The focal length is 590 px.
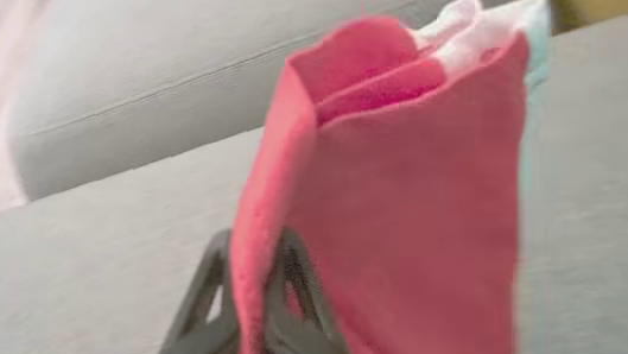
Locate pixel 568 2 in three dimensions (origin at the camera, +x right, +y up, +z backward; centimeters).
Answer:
(22.7, 15.6, -55.7)

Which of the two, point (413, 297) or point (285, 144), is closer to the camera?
point (285, 144)

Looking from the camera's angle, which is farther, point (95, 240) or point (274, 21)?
point (274, 21)

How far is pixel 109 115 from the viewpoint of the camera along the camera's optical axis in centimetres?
55.6

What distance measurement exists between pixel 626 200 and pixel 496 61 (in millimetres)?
170

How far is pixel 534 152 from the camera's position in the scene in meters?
0.291

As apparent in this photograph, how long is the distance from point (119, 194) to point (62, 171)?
0.229 metres

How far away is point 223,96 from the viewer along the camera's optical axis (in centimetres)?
54.2

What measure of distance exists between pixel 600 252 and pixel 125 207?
269 mm

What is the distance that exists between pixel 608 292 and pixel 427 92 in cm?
15.6

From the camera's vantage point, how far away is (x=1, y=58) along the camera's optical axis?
1.661 meters

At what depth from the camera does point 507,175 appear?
0.459 ft

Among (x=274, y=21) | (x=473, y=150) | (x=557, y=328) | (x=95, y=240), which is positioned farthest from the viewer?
(x=274, y=21)

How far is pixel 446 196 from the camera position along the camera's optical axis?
13.2 cm

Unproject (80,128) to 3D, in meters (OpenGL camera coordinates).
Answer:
(-0.233, 0.048, -0.562)

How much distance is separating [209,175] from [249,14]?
9.12 inches

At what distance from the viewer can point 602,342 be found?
22.1cm

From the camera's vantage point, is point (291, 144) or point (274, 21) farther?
point (274, 21)

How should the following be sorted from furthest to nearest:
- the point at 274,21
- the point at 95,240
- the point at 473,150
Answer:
the point at 274,21, the point at 95,240, the point at 473,150

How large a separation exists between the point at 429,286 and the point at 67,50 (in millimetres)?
588

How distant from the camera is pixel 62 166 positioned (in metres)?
0.577

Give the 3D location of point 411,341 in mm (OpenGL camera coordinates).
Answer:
(22, -38, -137)

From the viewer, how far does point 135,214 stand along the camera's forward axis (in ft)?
1.182
